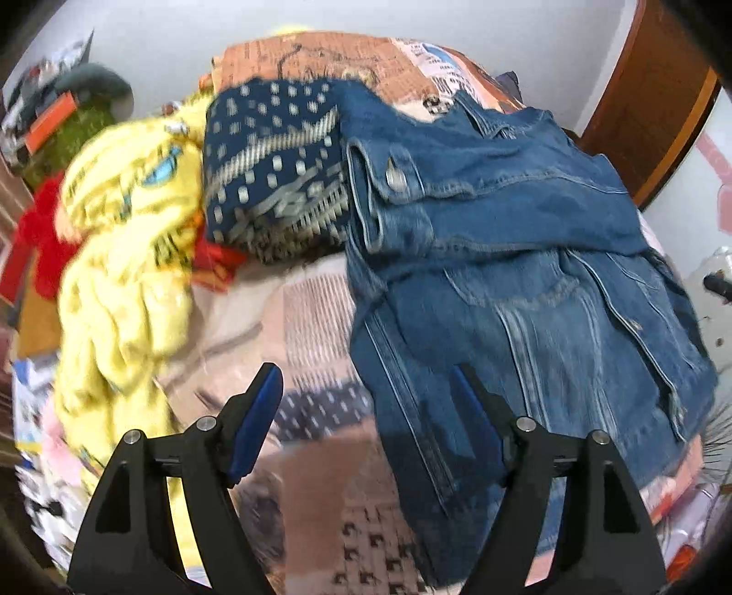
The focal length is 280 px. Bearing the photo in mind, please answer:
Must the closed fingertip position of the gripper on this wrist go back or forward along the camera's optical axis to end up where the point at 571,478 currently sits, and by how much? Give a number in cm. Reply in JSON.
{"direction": "back", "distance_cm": 7.8}

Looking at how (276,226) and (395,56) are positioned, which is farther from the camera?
(395,56)

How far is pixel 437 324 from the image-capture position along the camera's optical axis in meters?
0.18

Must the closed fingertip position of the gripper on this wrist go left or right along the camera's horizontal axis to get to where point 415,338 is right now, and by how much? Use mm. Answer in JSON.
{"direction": "right", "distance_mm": 33}

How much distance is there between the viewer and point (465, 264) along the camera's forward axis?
0.687ft

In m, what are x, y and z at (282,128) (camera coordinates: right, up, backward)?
(-0.084, 0.167, -0.237)

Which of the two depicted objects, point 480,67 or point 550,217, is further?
point 480,67

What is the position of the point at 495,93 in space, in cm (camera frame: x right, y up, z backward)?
(31.6, 49.7, -50.3)

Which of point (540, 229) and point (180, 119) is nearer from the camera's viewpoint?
point (540, 229)

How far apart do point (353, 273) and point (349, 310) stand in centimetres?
3.1

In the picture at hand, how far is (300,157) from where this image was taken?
228 mm

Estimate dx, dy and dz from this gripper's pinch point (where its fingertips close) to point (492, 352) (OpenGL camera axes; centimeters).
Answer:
(7.6, 0.0, -2.5)

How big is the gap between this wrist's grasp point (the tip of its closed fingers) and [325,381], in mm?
84

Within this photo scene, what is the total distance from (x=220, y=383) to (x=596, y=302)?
299mm

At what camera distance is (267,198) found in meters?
0.20

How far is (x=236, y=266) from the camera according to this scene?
286mm

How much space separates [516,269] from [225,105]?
334 mm

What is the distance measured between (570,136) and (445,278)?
248.1cm

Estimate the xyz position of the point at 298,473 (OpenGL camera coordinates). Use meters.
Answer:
(-0.051, -0.135, -0.177)

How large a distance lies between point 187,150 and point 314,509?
412 millimetres

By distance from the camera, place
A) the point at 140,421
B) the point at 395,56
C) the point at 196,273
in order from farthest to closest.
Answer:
the point at 395,56 → the point at 196,273 → the point at 140,421

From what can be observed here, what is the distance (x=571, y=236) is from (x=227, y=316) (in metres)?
0.34

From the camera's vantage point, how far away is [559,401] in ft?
0.44

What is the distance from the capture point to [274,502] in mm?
161

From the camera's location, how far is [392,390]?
182mm

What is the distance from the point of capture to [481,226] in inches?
8.36

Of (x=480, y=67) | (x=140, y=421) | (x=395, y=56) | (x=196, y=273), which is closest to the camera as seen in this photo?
(x=140, y=421)
